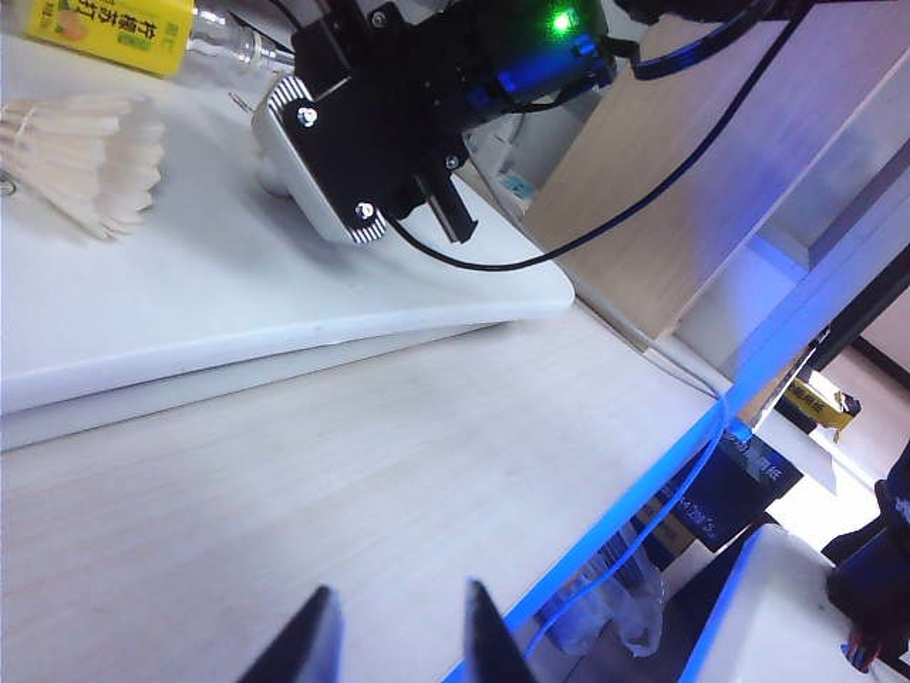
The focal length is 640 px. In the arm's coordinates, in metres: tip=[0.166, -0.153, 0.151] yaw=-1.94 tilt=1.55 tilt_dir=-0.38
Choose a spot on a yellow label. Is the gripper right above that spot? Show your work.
Yellow label: pixel (140, 34)
Going straight down, the gripper lands: below the picture
Gap right in the picture ≈ -0.191 m
Gap up in the picture ≈ 0.370 m
Picture right, in the arm's axes = (cos(yaw), sin(yaw)) = (cos(-1.94), sin(-1.94)) = (-0.361, -0.933)
Picture up, in the arm's axes = (-sin(yaw), cos(yaw)) = (0.933, -0.361)
Move = gap right · picture right + gap up · picture up = -0.191 · (-0.361, -0.933) + 0.370 · (0.933, -0.361) = (0.414, 0.045) m
Goal = tip + move = (0.166, -0.153) + (0.414, 0.045) = (0.580, -0.108) m
Distance to move = √(0.414² + 0.045²) = 0.416 m
Lined up (within 0.02 m)? 0.416 ≥ 0.02, so no
